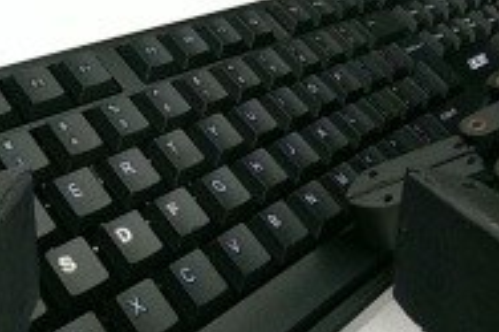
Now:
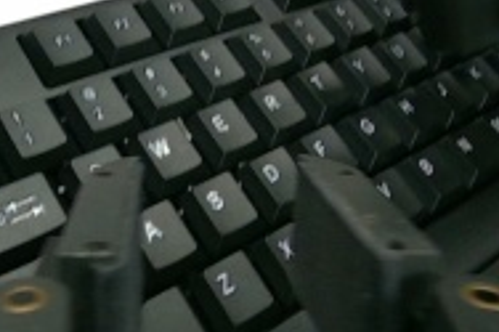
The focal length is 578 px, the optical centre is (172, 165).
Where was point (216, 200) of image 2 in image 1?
[68, 263]
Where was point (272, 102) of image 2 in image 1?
[128, 167]
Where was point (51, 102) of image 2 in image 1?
out of view
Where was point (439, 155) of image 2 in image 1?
[286, 209]
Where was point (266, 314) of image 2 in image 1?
out of view
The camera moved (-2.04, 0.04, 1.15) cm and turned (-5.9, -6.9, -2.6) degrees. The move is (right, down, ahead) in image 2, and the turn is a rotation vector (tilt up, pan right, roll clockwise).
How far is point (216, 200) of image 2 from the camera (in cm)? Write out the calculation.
Match in image 1: (68, 263)
Lens distortion: small
Without the rotation = (68, 263) rotated by (5.9, 6.9, 2.6) degrees = (137, 198)
Parallax in x = 137 - 216 = -79 px
Pixels from centre = 137 - 172 = -35 px
Depth = (focal length × move right - pixels from centre × move ahead) / parallax = (578 × (-2.04) - (-35) × 1.15) / (-79) = (-1179.12 - (-40.25)) / (-79) = -1138.87 / (-79) = 14.4 cm
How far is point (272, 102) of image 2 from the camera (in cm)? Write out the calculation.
Match in image 1: (128, 167)
Lens distortion: small
Without the rotation = (128, 167) rotated by (5.9, 6.9, 2.6) degrees = (199, 107)
Parallax in x = 199 - 272 = -73 px
Pixels from centre = 199 - 172 = 27 px
Depth = (focal length × move right - pixels from centre × move ahead) / parallax = (578 × (-2.04) - 27 × 1.15) / (-73) = (-1179.12 - 31.05) / (-73) = -1210.17 / (-73) = 16.6 cm
